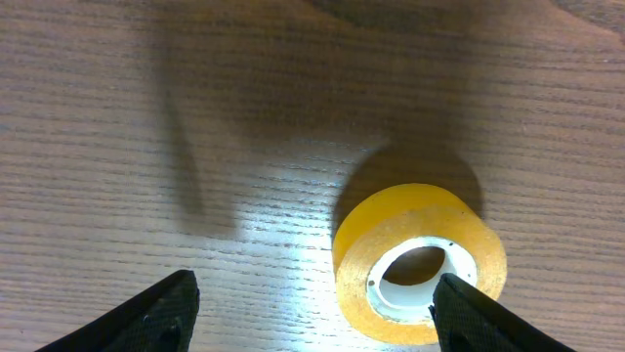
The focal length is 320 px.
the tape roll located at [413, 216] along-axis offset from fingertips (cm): 1.0
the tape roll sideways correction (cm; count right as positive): +3.1
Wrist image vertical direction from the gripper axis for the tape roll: up
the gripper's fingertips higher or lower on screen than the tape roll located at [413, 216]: lower
